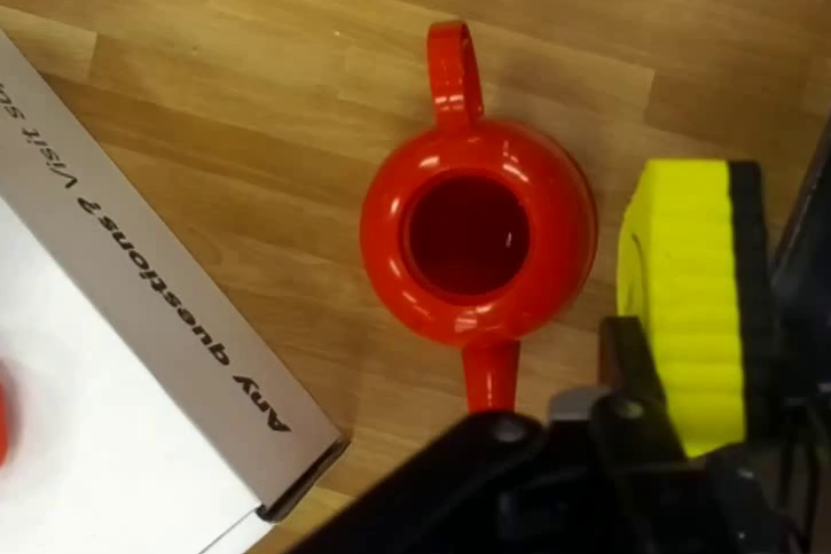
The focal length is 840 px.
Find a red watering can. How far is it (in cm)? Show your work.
Location: (477, 207)
Endpoints: (378, 293), (560, 147)
Apparent span = sqrt((560 - 378)**2 + (293 - 147)**2) = 233 px
Real span ~ 10.0 cm
Distance = focal length * real span / apparent span = 840 * 10.0 / 233 = 36.1 cm
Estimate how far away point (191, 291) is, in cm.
41.4
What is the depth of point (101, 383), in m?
0.333
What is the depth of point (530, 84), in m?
0.429
